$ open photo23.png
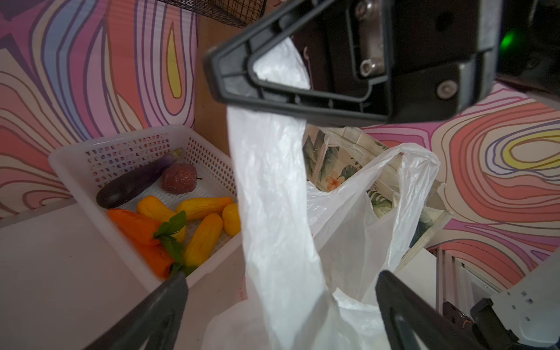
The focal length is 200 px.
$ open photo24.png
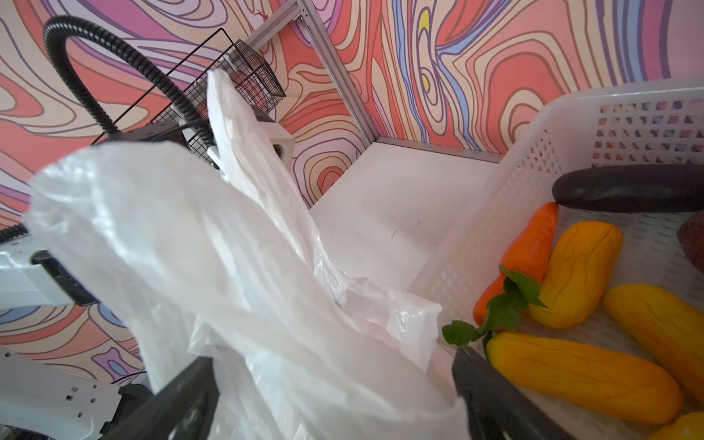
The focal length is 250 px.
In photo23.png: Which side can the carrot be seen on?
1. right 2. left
2

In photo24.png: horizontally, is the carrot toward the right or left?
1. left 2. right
2

